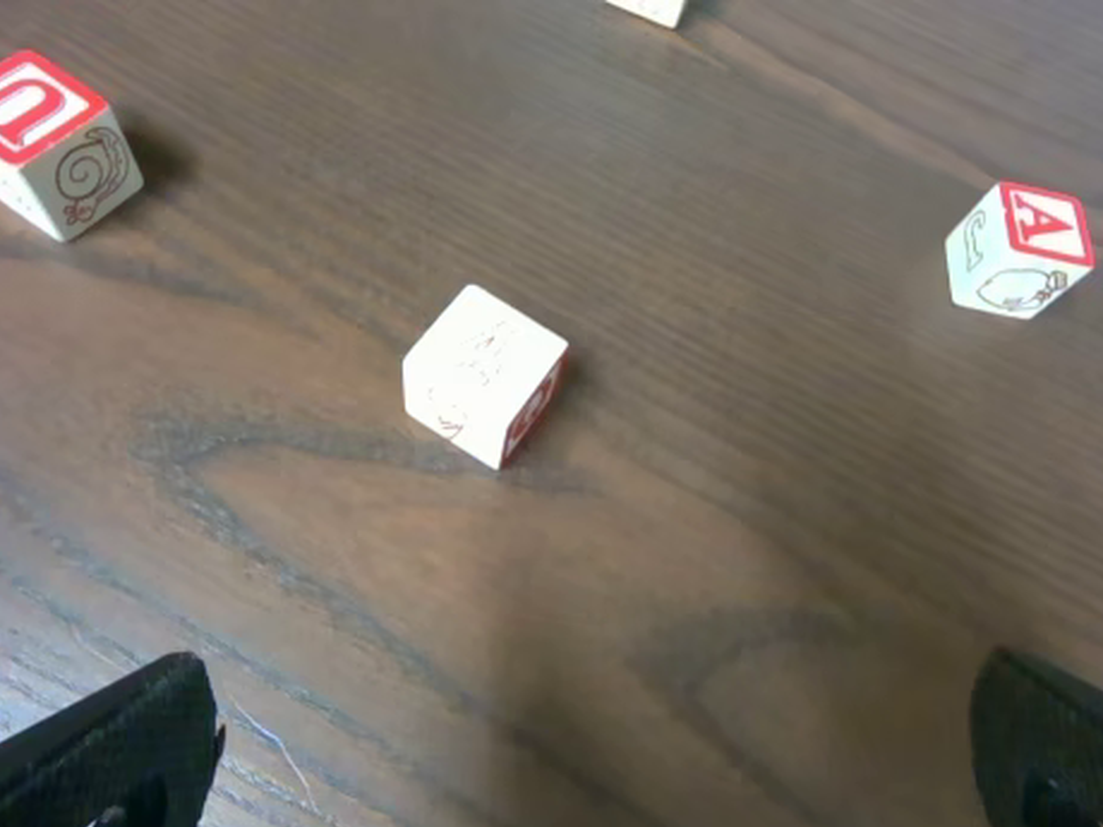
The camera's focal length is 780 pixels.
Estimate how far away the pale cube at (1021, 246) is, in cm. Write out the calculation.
Physical span ~ 4.1 cm
Opposite edges: (1010, 314), (1032, 189)
Span in the image = sqrt((1032 - 1010)**2 + (314 - 189)**2) = 127 px
Distance from the camera = focal length * physical span / span in the image = 780 * 4.1 / 127 = 25.2 cm
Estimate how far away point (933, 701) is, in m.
0.201
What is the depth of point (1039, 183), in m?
0.295
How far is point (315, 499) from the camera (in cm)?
19.6
